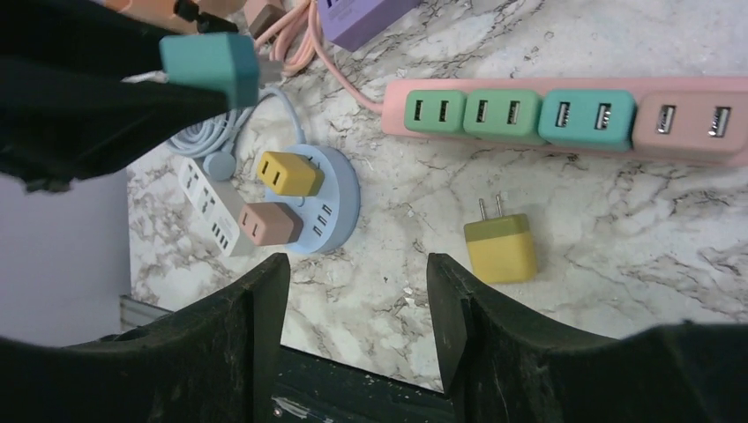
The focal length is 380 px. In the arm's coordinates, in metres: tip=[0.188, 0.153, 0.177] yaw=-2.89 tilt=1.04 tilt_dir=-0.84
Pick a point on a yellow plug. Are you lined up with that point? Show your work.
Yellow plug: pixel (497, 237)
Going straight down, the gripper lands at: (494, 239)
Gap right in the picture: about 0.002 m
Gap up in the picture: about 0.001 m
Picture right, in the arm's axes = (cos(yaw), sin(yaw)) = (cos(-2.89), sin(-2.89)) = (-0.969, -0.249)
Picture up, in the arm's axes = (-sin(yaw), cos(yaw)) = (0.249, -0.969)
Move = gap right * picture right + gap up * picture up = 0.002 * (-0.969, -0.249) + 0.001 * (0.249, -0.969) = (-0.002, -0.001) m
New position = tip + move = (0.188, 0.153) + (-0.002, -0.001) = (0.186, 0.152) m
Distance to move = sqrt((-0.002)^2 + (-0.001)^2) = 0.002 m
Lined up (within 0.02 m)? 0.002 < 0.02, so yes
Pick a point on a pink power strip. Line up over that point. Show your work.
Pink power strip: pixel (391, 118)
Going straight down, the gripper lands at: (494, 239)
Gap right in the picture: about -0.083 m
Gap up in the picture: about 0.096 m
Picture right, in the arm's axes = (cos(yaw), sin(yaw)) = (cos(-2.89), sin(-2.89)) = (-0.969, -0.249)
Picture up, in the arm's axes = (-sin(yaw), cos(yaw)) = (0.249, -0.969)
Move = gap right * picture right + gap up * picture up = -0.083 * (-0.969, -0.249) + 0.096 * (0.249, -0.969) = (0.104, -0.072) m
New position = tip + move = (0.188, 0.153) + (0.104, -0.072) = (0.292, 0.081) m
Distance to move = sqrt(0.104^2 + (-0.072)^2) = 0.126 m
Lined up already (within 0.02 m)? 0.126 >= 0.02, so no
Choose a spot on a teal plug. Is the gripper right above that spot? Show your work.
Teal plug: pixel (585, 115)
Going straight down, the gripper lands at: (494, 239)
Gap right in the picture: about 0.064 m
Gap up in the picture: about 0.066 m
Picture right, in the arm's axes = (cos(yaw), sin(yaw)) = (cos(-2.89), sin(-2.89)) = (-0.969, -0.249)
Picture up, in the arm's axes = (-sin(yaw), cos(yaw)) = (0.249, -0.969)
Move = gap right * picture right + gap up * picture up = 0.064 * (-0.969, -0.249) + 0.066 * (0.249, -0.969) = (-0.046, -0.080) m
New position = tip + move = (0.188, 0.153) + (-0.046, -0.080) = (0.142, 0.073) m
Distance to move = sqrt((-0.046)^2 + (-0.080)^2) = 0.092 m
Lined up (within 0.02 m)? 0.092 >= 0.02, so no
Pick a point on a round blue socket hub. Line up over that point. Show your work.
Round blue socket hub: pixel (325, 211)
Going straight down, the gripper lands at: (494, 239)
Gap right in the picture: about -0.158 m
Gap up in the picture: about 0.021 m
Picture right, in the arm's axes = (cos(yaw), sin(yaw)) = (cos(-2.89), sin(-2.89)) = (-0.969, -0.249)
Picture up, in the arm's axes = (-sin(yaw), cos(yaw)) = (0.249, -0.969)
Move = gap right * picture right + gap up * picture up = -0.158 * (-0.969, -0.249) + 0.021 * (0.249, -0.969) = (0.158, 0.019) m
New position = tip + move = (0.188, 0.153) + (0.158, 0.019) = (0.346, 0.172) m
Distance to move = sqrt(0.158^2 + 0.019^2) = 0.159 m
Lined up already (within 0.02 m)? 0.159 >= 0.02, so no
